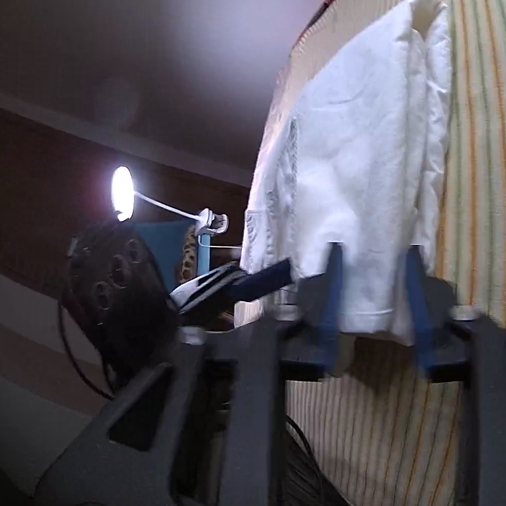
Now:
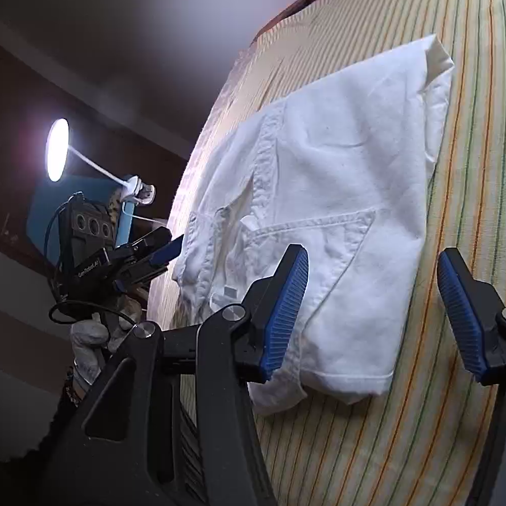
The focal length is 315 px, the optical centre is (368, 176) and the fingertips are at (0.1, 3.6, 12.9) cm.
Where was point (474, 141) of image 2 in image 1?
[484, 63]
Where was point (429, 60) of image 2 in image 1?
[418, 9]
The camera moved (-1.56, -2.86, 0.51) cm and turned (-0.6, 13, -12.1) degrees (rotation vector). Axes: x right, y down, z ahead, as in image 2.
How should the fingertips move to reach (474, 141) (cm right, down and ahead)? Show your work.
In image 1: (484, 63)
Lens distortion: too large to triangulate
Depth by eye ≈ 14.0 cm
Right of the camera ≈ 4.9 cm
Down from the camera ≈ -1.6 cm
Offset = (right, down, depth) - fingertips = (4.9, -1.6, 14.0) - (0.1, 3.6, 12.9) = (4.8, -5.2, 1.1) cm
Between the fingers? no
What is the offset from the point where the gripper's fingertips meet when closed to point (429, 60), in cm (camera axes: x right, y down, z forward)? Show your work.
In image 1: (418, 9)
Lens distortion: too large to triangulate
Depth by eye ≈ 16.1 cm
Right of the camera ≈ 3.3 cm
Down from the camera ≈ -6.3 cm
Offset = (right, down, depth) - fingertips = (3.3, -6.3, 16.1) - (0.1, 3.6, 12.9) = (3.2, -9.9, 3.2) cm
Between the fingers? no
